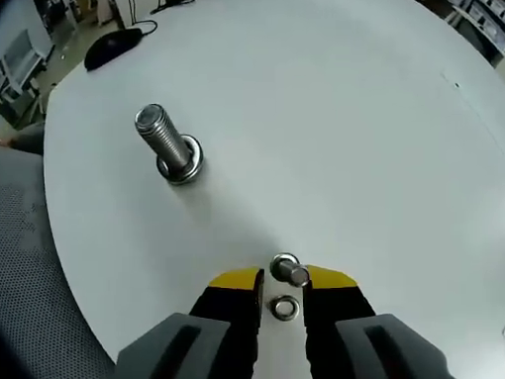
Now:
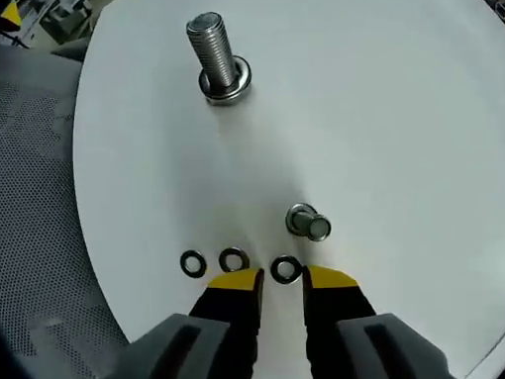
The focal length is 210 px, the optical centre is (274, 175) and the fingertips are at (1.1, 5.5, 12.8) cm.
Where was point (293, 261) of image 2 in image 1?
[290, 300]
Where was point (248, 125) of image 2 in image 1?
[211, 197]
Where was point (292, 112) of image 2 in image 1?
[247, 174]
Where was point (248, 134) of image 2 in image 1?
[212, 205]
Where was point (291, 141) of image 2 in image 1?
[253, 201]
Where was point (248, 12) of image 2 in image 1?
[184, 83]
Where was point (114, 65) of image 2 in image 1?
[73, 156]
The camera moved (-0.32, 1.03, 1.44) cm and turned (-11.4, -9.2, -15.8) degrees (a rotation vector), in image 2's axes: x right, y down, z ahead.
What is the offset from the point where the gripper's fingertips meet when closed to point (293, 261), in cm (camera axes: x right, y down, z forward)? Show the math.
In image 1: (290, 300)
Lens distortion: too large to triangulate
Depth ≈ 12.2 cm
Right of the camera ≈ 1.2 cm
Down from the camera ≈ 5.3 cm
Offset = (right, down, depth) - fingertips = (1.2, 5.3, 12.2) - (1.1, 5.5, 12.8) = (0.1, -0.2, -0.6) cm
Between the fingers? yes
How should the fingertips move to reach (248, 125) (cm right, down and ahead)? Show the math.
In image 1: (211, 197)
Lens distortion: too large to triangulate
Depth ≈ 13.7 cm
Right of the camera ≈ -1.8 cm
Down from the camera ≈ -3.4 cm
Offset = (right, down, depth) - fingertips = (-1.8, -3.4, 13.7) - (1.1, 5.5, 12.8) = (-2.9, -8.9, 0.9) cm
Between the fingers? no
